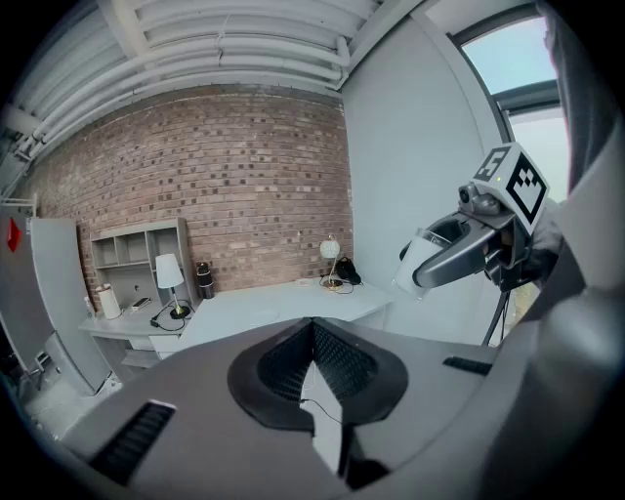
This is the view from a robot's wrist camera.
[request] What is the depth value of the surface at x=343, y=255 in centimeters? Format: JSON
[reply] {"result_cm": 136.2}
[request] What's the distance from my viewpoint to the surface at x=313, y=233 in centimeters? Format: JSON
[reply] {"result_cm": 123.0}
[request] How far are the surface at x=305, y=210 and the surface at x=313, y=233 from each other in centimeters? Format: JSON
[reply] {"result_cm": 20.8}
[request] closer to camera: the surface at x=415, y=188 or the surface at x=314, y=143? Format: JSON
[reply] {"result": "surface at x=415, y=188"}
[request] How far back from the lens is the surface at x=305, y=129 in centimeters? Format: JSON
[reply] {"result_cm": 107.0}
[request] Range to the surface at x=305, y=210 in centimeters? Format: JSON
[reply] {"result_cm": 117.5}
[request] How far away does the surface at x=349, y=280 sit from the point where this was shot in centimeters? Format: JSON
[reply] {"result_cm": 113.4}
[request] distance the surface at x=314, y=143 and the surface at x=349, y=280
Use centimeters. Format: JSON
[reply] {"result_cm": 120.3}
